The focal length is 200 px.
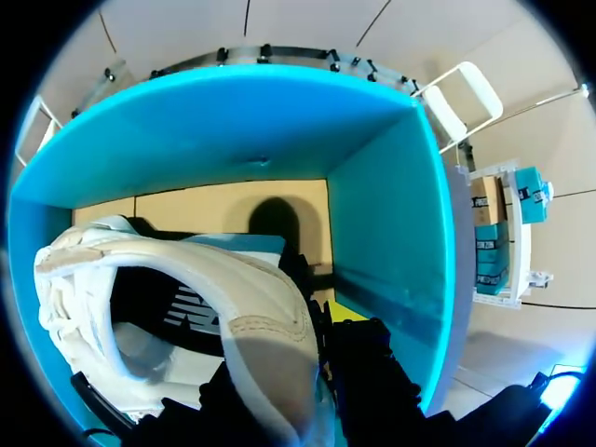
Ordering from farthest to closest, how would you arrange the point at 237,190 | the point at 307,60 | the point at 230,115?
1. the point at 307,60
2. the point at 237,190
3. the point at 230,115

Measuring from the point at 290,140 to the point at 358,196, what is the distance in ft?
0.212

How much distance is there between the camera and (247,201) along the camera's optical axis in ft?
0.586

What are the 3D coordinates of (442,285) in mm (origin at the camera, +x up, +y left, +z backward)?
(-26, -60, -73)

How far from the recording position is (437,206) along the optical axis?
0.244ft

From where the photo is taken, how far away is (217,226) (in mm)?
170

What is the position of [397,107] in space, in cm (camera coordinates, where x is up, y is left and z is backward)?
(5.9, -4.2, -7.6)

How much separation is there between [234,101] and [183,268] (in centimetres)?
7.3

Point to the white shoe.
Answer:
(252,298)

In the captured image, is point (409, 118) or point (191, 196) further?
point (191, 196)

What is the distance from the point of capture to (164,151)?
0.292ft

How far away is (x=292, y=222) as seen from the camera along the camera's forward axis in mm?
190

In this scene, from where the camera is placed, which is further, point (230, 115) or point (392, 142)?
point (392, 142)

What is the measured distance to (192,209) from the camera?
0.163m

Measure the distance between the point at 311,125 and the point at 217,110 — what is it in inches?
1.97

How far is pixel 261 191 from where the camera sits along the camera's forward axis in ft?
0.600

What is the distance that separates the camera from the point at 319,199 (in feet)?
0.652

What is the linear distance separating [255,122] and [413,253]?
0.105 metres
